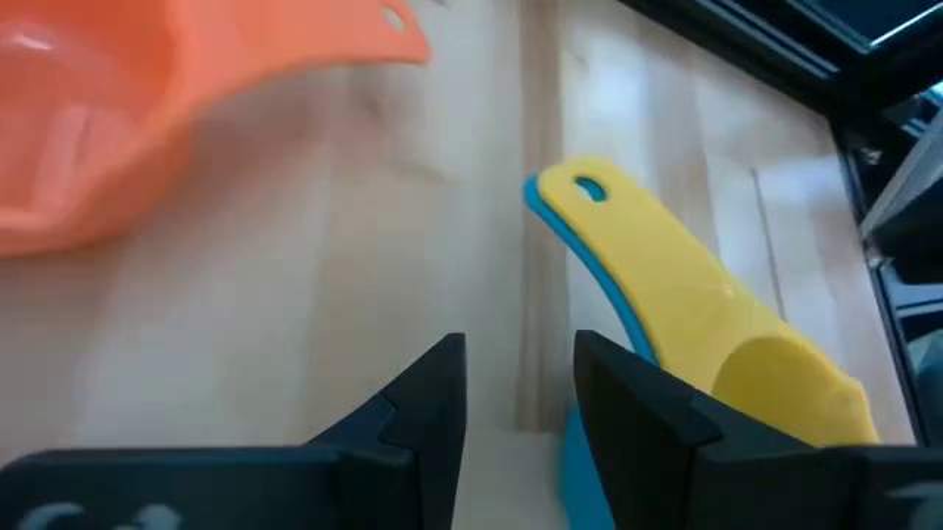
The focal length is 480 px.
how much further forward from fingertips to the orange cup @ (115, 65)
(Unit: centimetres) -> Estimated 3.6 centimetres.
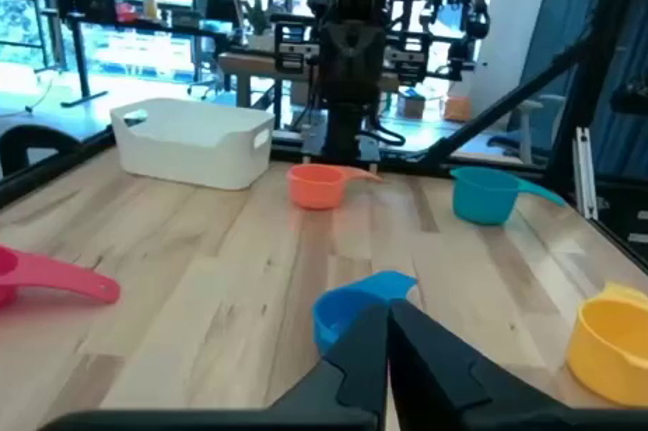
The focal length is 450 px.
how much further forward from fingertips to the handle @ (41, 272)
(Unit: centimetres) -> Estimated 22.6 centimetres.
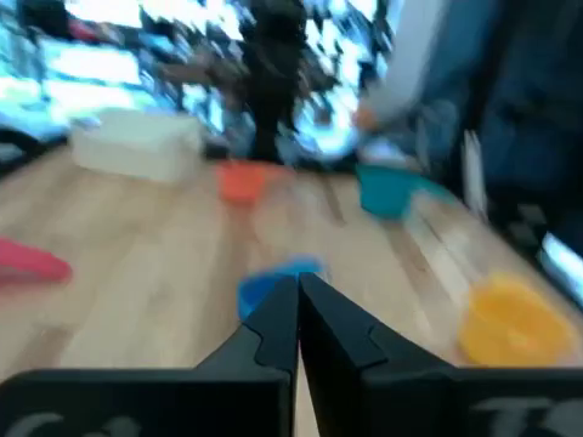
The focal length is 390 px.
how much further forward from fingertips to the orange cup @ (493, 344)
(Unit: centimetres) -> Estimated 16.6 centimetres.
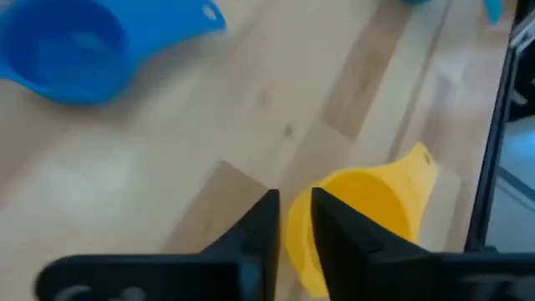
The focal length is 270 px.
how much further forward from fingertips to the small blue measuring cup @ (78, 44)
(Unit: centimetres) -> Estimated 8.6 centimetres.
